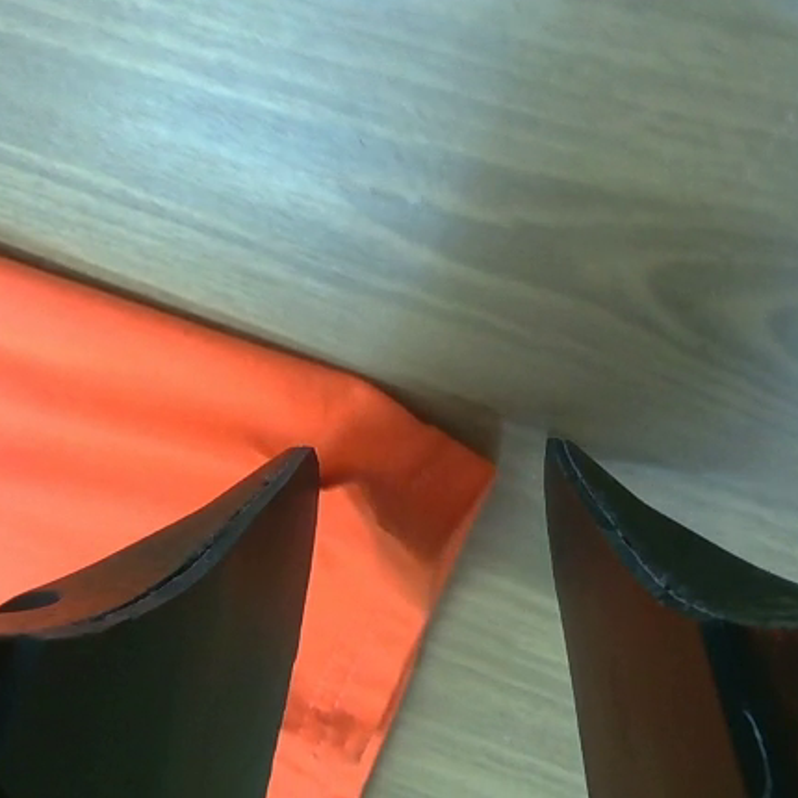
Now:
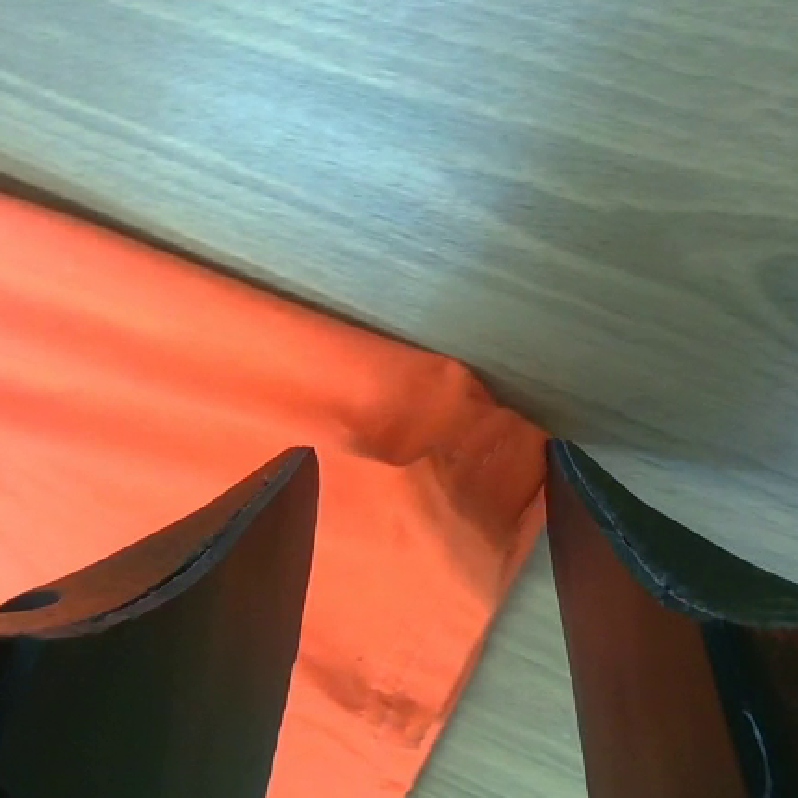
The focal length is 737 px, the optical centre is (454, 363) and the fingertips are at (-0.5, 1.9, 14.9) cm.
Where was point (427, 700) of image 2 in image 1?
[365, 714]
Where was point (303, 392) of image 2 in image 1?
[218, 417]
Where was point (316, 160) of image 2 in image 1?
[215, 184]
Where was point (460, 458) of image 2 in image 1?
[385, 474]
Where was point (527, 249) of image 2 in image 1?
[429, 265]
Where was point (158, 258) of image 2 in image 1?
[60, 287]
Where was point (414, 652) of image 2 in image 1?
[349, 667]
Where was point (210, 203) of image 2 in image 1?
[111, 229]
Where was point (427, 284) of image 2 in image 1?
[335, 304]
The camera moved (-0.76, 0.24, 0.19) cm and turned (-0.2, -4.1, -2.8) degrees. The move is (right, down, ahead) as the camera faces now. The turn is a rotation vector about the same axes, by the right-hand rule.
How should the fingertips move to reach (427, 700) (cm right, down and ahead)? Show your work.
Same point in image 1: (365, 714)
Lens distortion: small
Without the rotation = (365, 714) rotated by (0.2, 4.1, 2.8) degrees = (401, 705)
Disparity in x = 401 - 427 = -26 px
Pixels from centre = 401 - 454 = -53 px
Depth = (focal length * move right - pixels from centre * move ahead) / disparity = (737 * (-0.76) - (-53) * 0.19) / (-26) = (-560.12 - (-10.07)) / (-26) = -550.05 / (-26) = 21.2 cm
Right of the camera = (x - centre x) * depth / focal length = (427 - 454) * 21.2 / 737 = -0.8 cm
Down from the camera = (y - centre y) * depth / focal length = (700 - 363) * 21.2 / 737 = 9.7 cm
From the fingertips = (right, down, depth) - fingertips = (-0.8, 9.7, 21.2) - (-0.5, 1.9, 14.9) = (-0.3, 7.8, 6.3) cm
Between the fingers? no
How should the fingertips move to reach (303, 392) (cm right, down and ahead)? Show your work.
Same point in image 1: (218, 417)
Lens distortion: small
Without the rotation = (218, 417) rotated by (0.2, 4.1, 2.8) degrees = (273, 403)
Disparity in x = 273 - 303 = -30 px
Pixels from centre = 273 - 454 = -181 px
Depth = (focal length * move right - pixels from centre * move ahead) / disparity = (737 * (-0.76) - (-181) * 0.19) / (-30) = (-560.12 - (-34.39)) / (-30) = -525.73 / (-30) = 17.5 cm
Right of the camera = (x - centre x) * depth / focal length = (303 - 454) * 17.5 / 737 = -3.6 cm
Down from the camera = (y - centre y) * depth / focal length = (392 - 363) * 17.5 / 737 = 0.7 cm
From the fingertips = (right, down, depth) - fingertips = (-3.6, 0.7, 17.5) - (-0.5, 1.9, 14.9) = (-3.1, -1.2, 2.6) cm
Between the fingers? no
